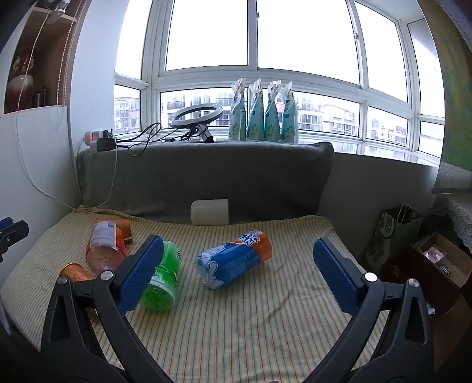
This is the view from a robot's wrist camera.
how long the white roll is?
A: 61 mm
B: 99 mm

B

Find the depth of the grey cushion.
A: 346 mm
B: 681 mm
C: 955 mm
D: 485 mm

D

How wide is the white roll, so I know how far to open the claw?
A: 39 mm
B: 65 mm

B

